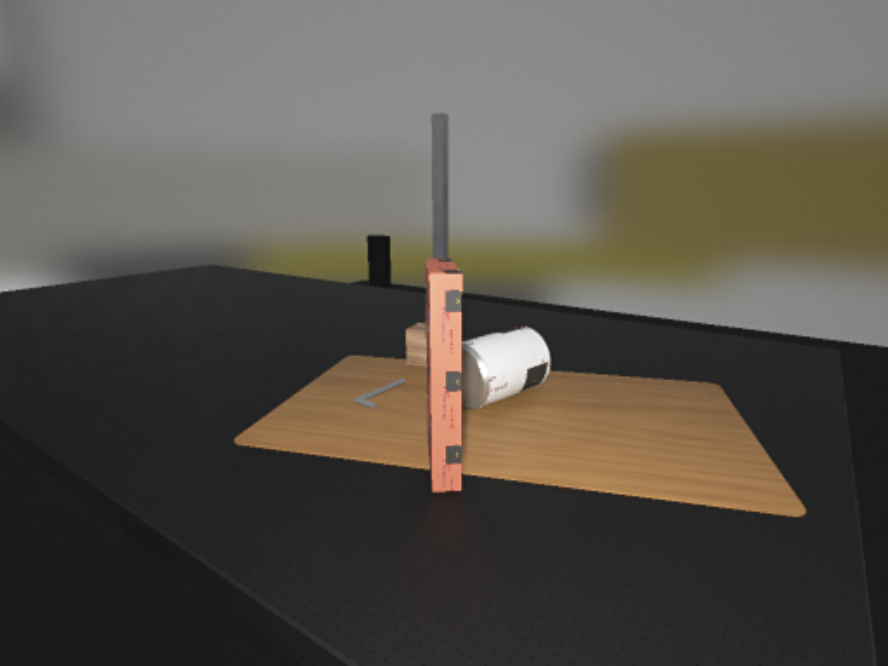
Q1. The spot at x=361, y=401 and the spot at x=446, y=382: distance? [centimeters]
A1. 21.4 centimeters

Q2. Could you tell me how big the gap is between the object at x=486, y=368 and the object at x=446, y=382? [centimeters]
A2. 6.5 centimeters

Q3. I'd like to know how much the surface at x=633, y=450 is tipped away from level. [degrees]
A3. 0 degrees

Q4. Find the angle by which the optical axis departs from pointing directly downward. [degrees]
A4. 74 degrees

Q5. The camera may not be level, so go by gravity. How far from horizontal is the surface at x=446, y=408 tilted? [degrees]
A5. 90 degrees

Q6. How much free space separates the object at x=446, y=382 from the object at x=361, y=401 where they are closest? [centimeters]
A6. 10.3 centimeters

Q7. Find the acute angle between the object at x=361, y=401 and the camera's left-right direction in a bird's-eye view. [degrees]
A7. 53 degrees

